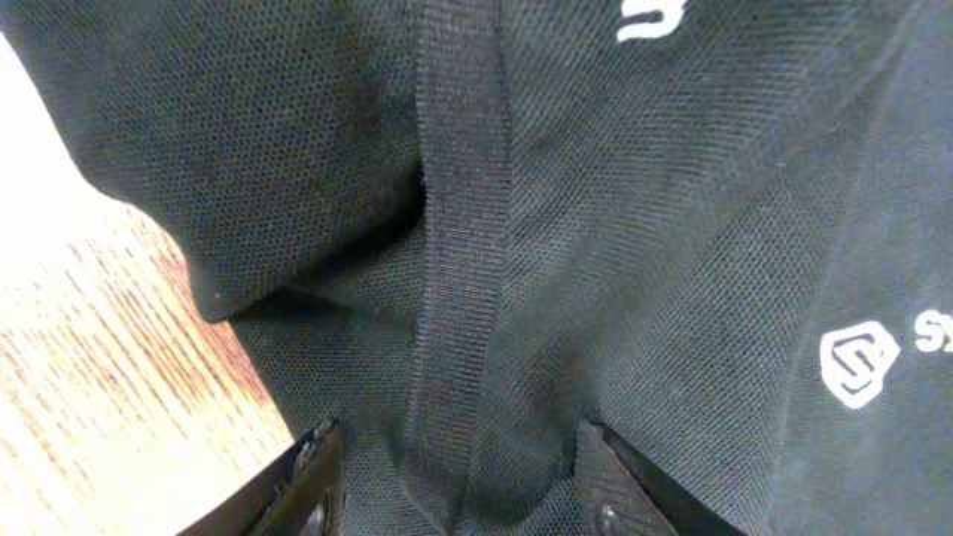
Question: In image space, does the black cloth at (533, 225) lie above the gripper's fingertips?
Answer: yes

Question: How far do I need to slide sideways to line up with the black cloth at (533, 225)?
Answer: 10 millimetres to the right

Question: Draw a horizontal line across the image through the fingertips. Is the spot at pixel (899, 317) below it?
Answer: no

